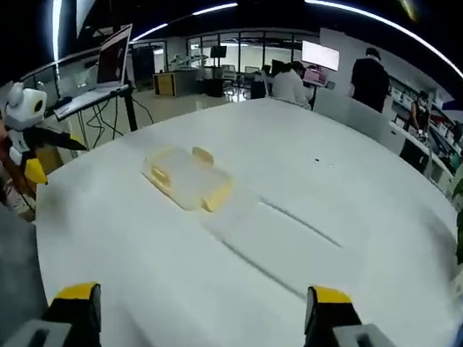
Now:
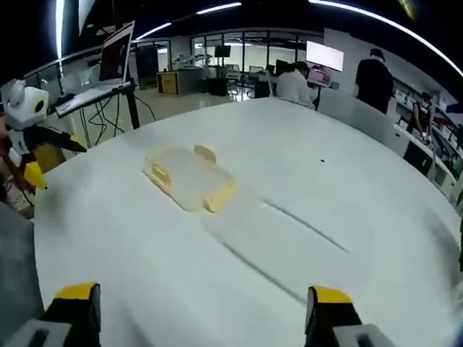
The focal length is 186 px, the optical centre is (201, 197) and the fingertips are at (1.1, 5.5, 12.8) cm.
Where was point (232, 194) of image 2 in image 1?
[230, 193]
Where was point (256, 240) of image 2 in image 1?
[254, 238]
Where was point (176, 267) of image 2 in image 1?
[176, 264]
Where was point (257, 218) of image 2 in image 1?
[255, 217]
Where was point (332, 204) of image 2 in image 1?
[328, 202]
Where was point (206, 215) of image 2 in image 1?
[204, 215]
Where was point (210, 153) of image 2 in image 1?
[208, 155]
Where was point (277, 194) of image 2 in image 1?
[274, 193]
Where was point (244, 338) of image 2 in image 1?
[241, 338]
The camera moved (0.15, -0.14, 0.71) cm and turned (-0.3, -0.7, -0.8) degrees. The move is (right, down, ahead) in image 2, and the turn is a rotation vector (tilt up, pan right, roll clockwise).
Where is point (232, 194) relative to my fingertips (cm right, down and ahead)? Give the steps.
Same point in image 1: (230, 193)
Lens distortion: small
Without the rotation = (230, 193) rotated by (0.3, 0.7, 0.8) degrees = (232, 192)
Disparity in y = 192 − 194 = -2 px, too small to triangulate
Depth ≈ 29.7 cm
Right of the camera = (x − centre x) × depth ÷ focal length = (232 − 201) × 29.7 ÷ 186 = 4.9 cm
Down from the camera = (y − centre y) × depth ÷ focal length = (194 − 197) × 29.7 ÷ 186 = -0.5 cm
Offset = (right, down, depth) − fingertips = (4.9, -0.5, 29.7) − (1.1, 5.5, 12.8) = (3.8, -6.0, 16.9) cm
Between the fingers? no
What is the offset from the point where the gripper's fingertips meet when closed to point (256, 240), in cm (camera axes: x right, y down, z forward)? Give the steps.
Same point in image 1: (254, 238)
Lens distortion: small
Without the rotation = (254, 238) rotated by (0.3, 0.7, 0.8) degrees = (256, 238)
Disparity in y = 238 − 240 = -2 px, too small to triangulate
Depth ≈ 22.8 cm
Right of the camera ≈ 7.1 cm
Down from the camera ≈ 5.5 cm
Offset = (right, down, depth) − fingertips = (7.1, 5.5, 22.8) − (1.1, 5.5, 12.8) = (6.0, 0.0, 10.0) cm
Between the fingers? no
